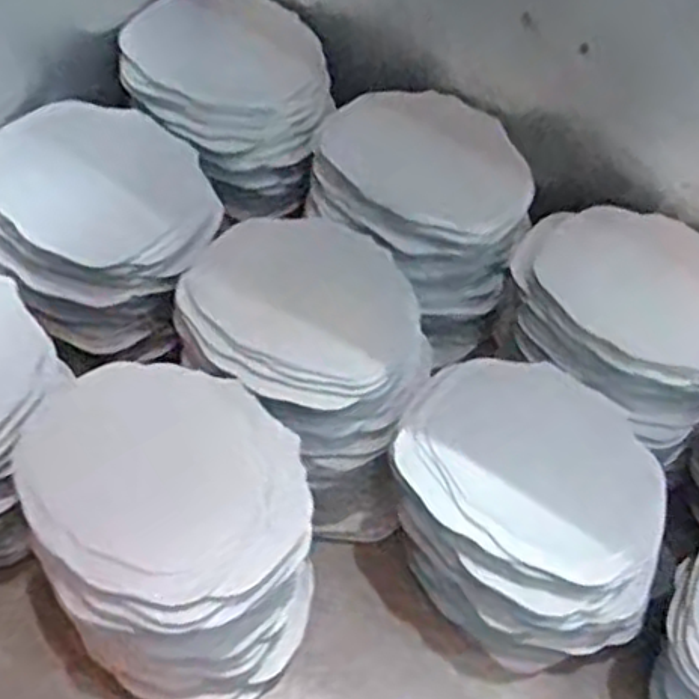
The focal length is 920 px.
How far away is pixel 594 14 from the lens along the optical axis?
2.107 feet

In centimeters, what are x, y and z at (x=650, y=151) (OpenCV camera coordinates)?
(21.4, -14.1, 66.2)

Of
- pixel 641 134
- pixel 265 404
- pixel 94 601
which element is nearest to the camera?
pixel 94 601

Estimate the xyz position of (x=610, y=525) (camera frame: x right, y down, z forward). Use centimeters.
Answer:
(15.6, 10.5, 55.2)

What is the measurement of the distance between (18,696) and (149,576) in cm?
18.3

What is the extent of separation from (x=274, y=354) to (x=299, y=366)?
0.058 feet

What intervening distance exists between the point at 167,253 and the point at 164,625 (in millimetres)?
249

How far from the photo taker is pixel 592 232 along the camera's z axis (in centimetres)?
68.4

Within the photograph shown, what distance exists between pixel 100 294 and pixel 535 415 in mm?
303

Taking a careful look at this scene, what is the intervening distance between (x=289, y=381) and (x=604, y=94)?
1.009ft

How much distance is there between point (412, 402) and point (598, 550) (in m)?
0.15

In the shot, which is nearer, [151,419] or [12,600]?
[151,419]

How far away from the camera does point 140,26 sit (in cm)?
71.8

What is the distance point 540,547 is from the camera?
0.55 metres

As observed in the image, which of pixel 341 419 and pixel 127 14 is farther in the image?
pixel 127 14

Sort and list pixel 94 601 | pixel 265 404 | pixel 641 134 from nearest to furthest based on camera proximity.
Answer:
pixel 94 601
pixel 265 404
pixel 641 134

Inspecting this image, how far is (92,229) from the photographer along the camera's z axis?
0.62 metres

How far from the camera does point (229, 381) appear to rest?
575 millimetres

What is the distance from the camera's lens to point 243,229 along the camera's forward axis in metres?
0.65

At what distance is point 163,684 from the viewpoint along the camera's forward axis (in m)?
0.57

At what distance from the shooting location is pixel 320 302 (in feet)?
2.04

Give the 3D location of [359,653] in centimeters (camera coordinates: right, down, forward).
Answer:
(0.7, 21.5, 65.1)

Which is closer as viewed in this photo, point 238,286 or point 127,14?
point 238,286
